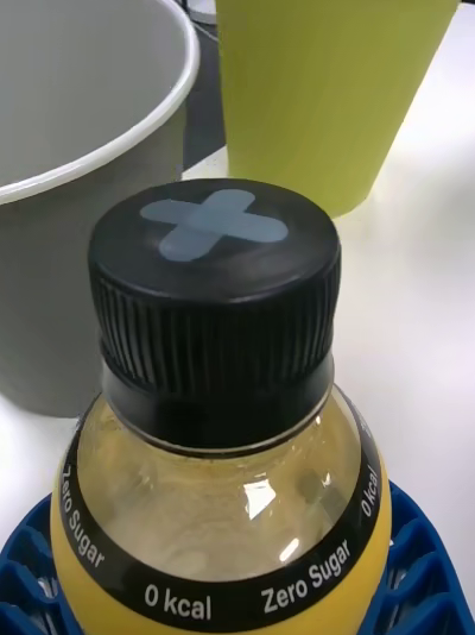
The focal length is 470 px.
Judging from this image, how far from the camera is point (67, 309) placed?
232 millimetres

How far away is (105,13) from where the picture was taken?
0.271m

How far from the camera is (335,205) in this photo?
1.521 feet

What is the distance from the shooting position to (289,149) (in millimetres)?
405

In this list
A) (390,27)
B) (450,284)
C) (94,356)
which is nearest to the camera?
(94,356)

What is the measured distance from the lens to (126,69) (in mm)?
287

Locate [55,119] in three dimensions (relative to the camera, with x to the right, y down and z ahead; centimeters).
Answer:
(-12.9, -14.0, 32.6)

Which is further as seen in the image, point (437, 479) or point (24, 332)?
point (437, 479)

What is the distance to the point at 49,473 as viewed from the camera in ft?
1.050

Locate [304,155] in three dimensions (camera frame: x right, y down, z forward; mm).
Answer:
(58, -141, 407)

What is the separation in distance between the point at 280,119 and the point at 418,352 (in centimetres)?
22.3

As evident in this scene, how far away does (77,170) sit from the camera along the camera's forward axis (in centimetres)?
16.1

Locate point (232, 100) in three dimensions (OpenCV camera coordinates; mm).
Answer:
(-5, -192, 412)

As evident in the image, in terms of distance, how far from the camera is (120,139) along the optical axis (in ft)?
0.555

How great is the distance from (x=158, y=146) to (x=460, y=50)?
2.251 ft

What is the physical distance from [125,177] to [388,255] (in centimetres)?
32.6

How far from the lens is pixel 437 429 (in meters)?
0.353

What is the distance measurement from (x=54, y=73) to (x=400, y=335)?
12.93 inches

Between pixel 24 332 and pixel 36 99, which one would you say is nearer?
pixel 24 332

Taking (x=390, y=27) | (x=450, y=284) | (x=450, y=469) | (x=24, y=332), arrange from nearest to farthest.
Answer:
(x=24, y=332)
(x=390, y=27)
(x=450, y=469)
(x=450, y=284)

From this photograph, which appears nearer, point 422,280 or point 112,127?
point 112,127

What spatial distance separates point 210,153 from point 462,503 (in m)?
0.427

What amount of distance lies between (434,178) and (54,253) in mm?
456
